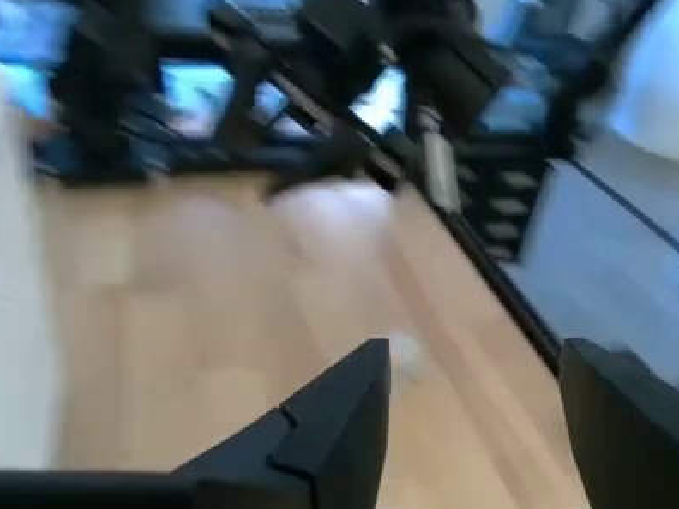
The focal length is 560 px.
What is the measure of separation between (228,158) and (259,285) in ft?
0.73

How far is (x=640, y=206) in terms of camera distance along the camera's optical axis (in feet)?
8.40

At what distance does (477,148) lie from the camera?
781mm

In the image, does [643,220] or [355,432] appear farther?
[643,220]

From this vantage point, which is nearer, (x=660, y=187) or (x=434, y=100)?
(x=434, y=100)

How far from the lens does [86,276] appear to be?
0.52 m

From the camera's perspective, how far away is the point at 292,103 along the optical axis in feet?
1.39

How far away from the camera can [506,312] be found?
1.750ft

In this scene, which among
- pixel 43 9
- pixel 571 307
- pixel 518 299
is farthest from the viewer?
pixel 571 307

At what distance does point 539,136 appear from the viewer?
2.667 feet

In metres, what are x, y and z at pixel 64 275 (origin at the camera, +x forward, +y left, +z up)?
(0.523, 0.241, -0.019)

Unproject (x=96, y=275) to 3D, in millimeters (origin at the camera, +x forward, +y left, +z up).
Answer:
(526, 215, -19)

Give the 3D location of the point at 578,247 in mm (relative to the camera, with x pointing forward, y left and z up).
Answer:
(2240, -1010, 30)

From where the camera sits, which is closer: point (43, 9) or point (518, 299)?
point (518, 299)

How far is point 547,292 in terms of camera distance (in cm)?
196.6

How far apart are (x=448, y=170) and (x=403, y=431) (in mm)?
388

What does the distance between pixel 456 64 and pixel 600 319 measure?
5.655 feet

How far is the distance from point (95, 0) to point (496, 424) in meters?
0.54

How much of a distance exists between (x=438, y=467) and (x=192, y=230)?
35.0 cm

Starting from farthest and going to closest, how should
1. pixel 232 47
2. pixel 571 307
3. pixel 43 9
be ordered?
1. pixel 571 307
2. pixel 43 9
3. pixel 232 47

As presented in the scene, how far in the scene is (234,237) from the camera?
593 millimetres

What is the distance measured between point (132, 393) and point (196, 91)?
56.1cm

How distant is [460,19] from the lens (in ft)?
1.30
